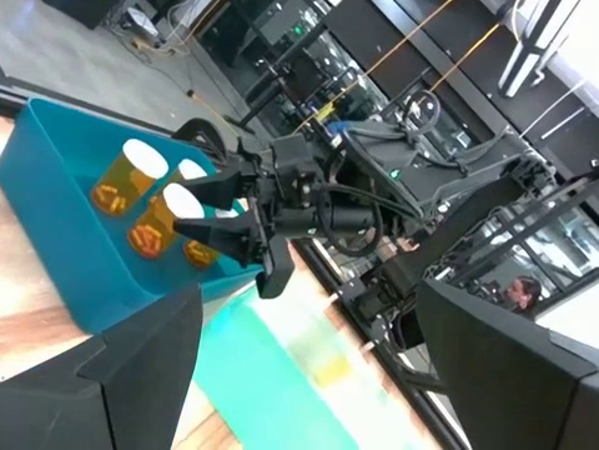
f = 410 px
Best lateral move for the gripper to clear the white cap at (144, 156): right.
Sideways direction for the blue bin at (99, 288) to reach alignment with the gripper, in image terms: right.
The answer for where the blue bin at (99, 288) is vertically in the image relative to the white cap at (144, 156) is down.
